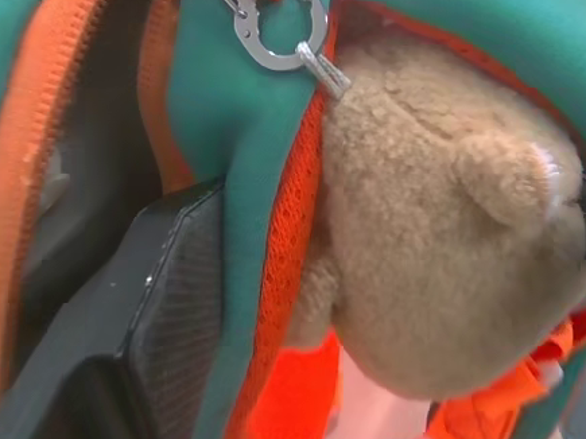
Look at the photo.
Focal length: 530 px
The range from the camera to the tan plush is 8.7 cm.
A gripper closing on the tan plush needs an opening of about 4.5 cm.
